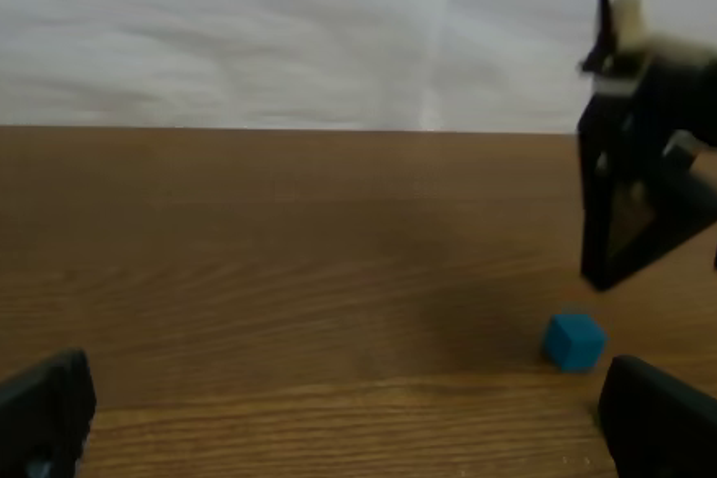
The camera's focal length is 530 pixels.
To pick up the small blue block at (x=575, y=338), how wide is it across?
37 mm wide.
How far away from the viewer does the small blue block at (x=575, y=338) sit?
It's about 340 mm away.
